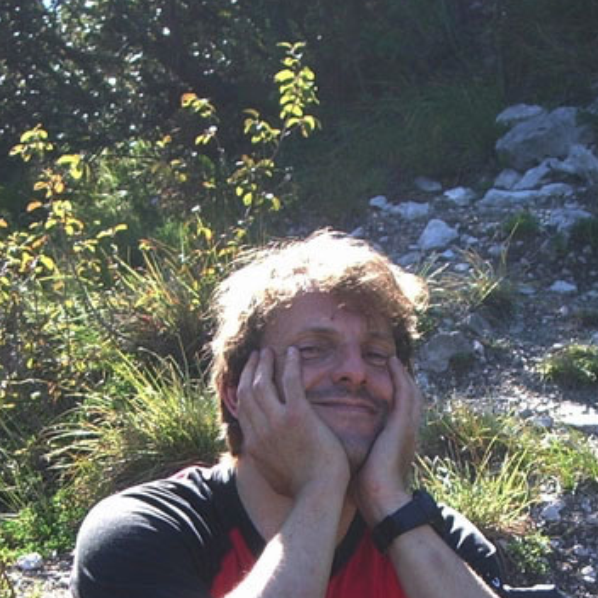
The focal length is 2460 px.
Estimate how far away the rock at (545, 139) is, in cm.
620.0
